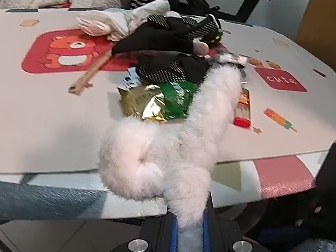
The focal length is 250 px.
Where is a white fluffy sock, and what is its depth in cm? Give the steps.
Position in the image: (185, 143)
Opposite edges: (100, 153), (210, 174)
Size in the image = sqrt((210 - 100)^2 + (174 - 153)^2) = 112 px
Real size: about 5.1 cm
Distance from the camera = focal length * real size / size in the image = 250 * 5.1 / 112 = 11.4 cm
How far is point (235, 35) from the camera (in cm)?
58.9
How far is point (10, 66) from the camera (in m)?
0.306
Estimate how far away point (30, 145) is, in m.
0.215
